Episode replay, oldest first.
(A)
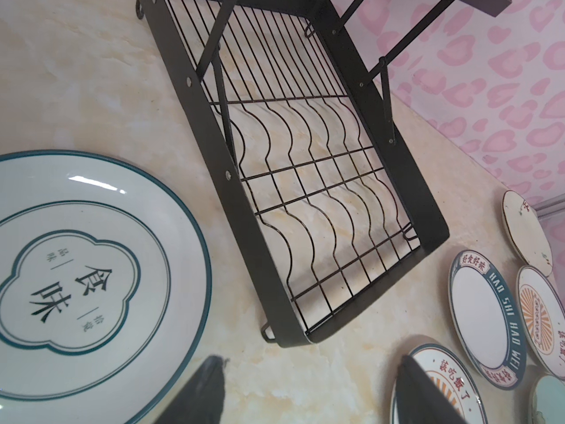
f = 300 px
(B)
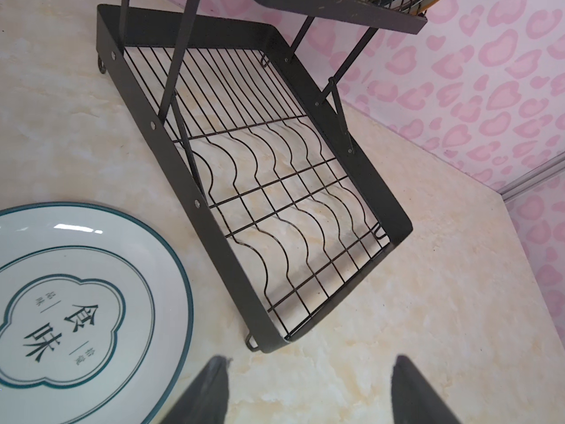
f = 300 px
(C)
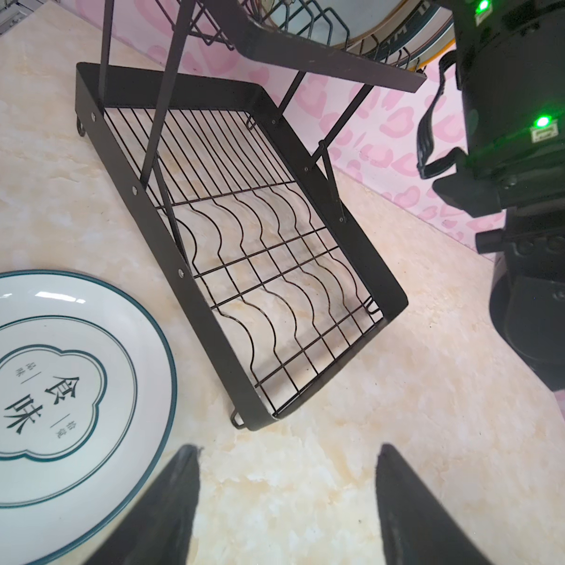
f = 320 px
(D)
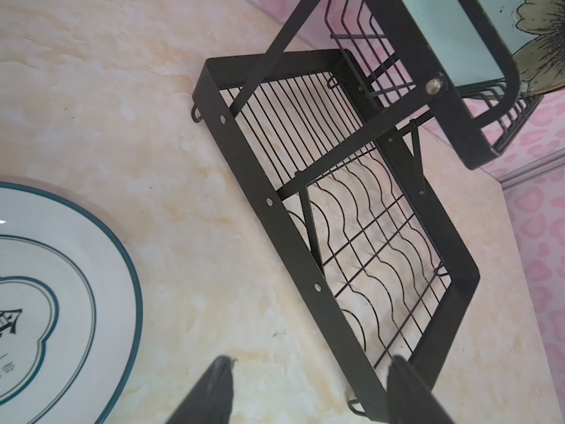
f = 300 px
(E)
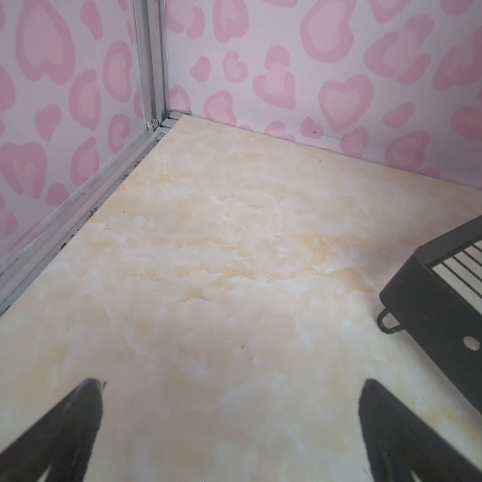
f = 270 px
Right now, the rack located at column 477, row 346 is 16.6 cm from the gripper tips.
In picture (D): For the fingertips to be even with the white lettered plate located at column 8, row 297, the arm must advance 10.4 cm.
